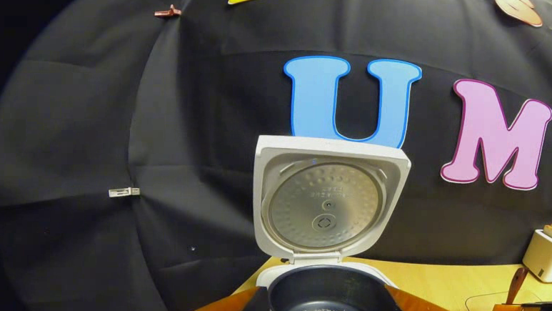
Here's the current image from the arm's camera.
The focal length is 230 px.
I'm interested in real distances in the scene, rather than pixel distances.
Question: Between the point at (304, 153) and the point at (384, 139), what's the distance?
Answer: About 12.0 inches apart.

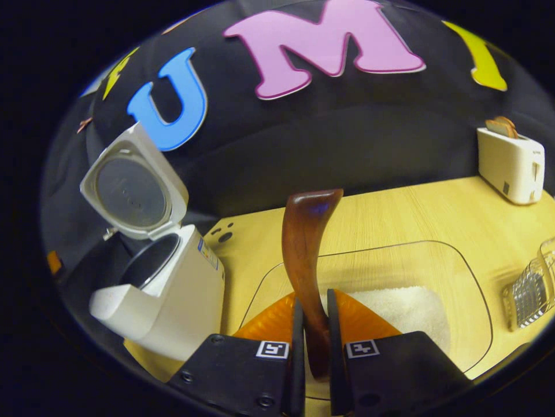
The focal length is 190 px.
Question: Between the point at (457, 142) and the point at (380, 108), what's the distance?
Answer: About 8.6 inches apart.

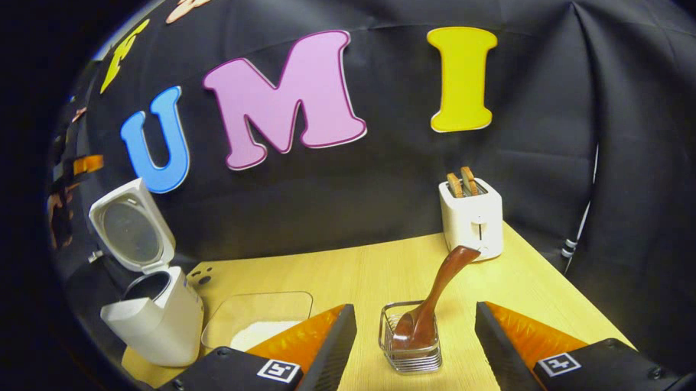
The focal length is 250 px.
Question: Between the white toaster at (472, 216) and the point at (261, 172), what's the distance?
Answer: About 19.5 inches apart.

